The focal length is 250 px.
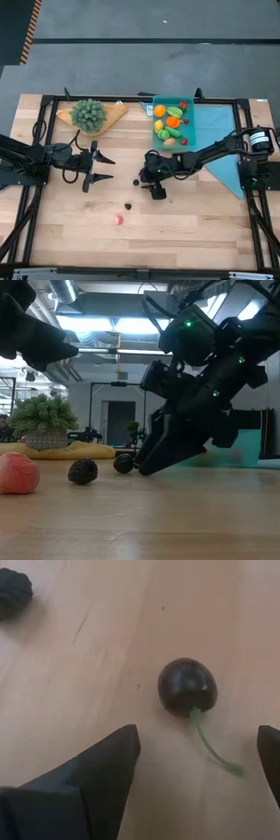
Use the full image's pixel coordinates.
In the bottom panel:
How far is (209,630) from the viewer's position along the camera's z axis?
127 mm

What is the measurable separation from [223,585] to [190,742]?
0.301ft

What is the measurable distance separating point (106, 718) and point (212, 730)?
4.8cm

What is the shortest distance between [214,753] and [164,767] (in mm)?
23

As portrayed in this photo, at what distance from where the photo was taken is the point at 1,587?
0.121 m

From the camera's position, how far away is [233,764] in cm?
10.4

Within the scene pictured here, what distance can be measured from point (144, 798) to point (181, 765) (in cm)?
2.0

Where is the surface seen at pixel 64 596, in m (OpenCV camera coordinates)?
(-0.040, -0.055, 0.138)

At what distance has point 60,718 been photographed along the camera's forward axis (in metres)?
0.115

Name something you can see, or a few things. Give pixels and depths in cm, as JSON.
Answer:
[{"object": "dark cherry", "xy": [187, 686], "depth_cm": 9.7}]

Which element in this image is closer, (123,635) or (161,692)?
(161,692)

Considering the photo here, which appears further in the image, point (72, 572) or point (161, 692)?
point (72, 572)

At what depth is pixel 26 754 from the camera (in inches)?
4.33

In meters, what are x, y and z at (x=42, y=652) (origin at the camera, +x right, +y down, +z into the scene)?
(-0.046, -0.023, 0.126)

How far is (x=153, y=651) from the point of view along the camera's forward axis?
4.88 inches

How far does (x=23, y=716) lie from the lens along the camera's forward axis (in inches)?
4.56

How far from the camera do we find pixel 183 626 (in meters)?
0.128

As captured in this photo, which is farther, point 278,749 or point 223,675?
point 223,675
